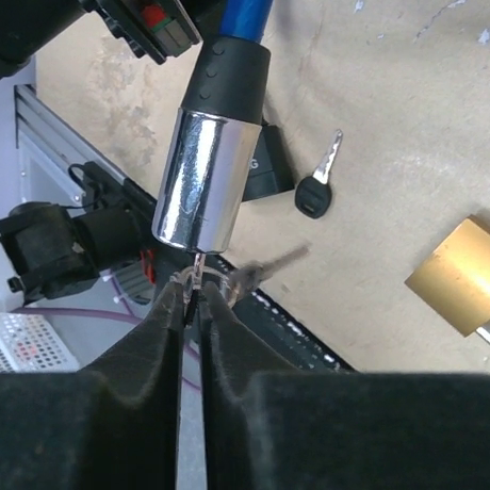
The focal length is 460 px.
Input: What's the distance from my viewpoint to the silver cylinder at 214,141 in inches?
Output: 5.2
Input: how wide the silver cylinder at 214,141 is in inches?
Output: 0.9
Input: What length does the silver cylinder at 214,141 have in inches?
Output: 1.6
Input: What's the depth of the small key at 314,192 in this frame in inches?
Output: 12.5
